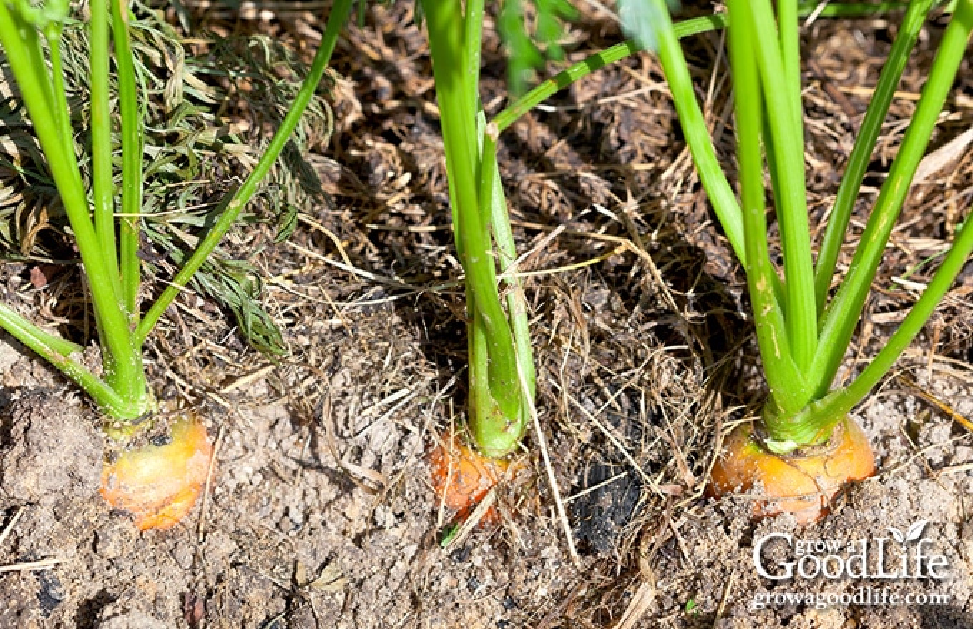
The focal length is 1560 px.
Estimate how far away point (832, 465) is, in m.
0.358
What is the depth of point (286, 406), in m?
0.380
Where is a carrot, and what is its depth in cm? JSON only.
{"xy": [791, 472], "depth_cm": 35.7}
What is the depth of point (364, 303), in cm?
37.9
